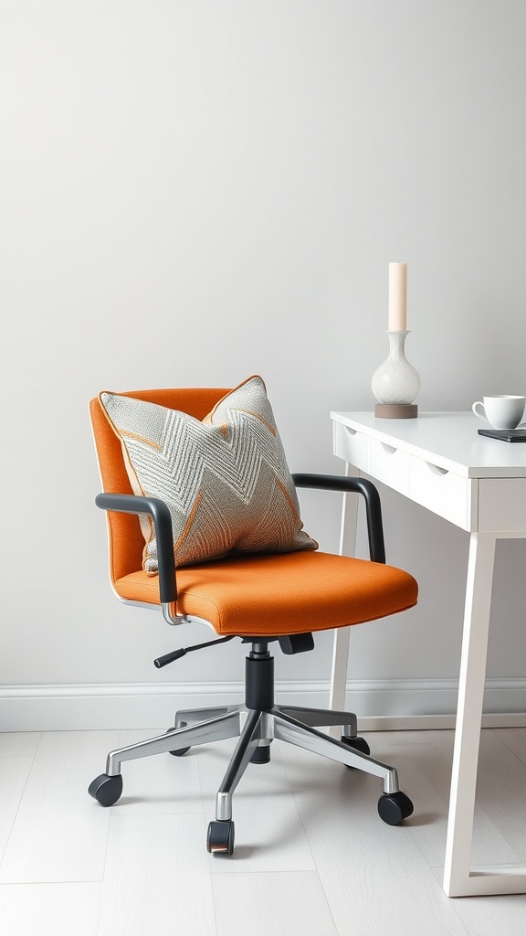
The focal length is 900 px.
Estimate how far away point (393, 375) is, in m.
2.217
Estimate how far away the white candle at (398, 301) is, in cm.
220.1
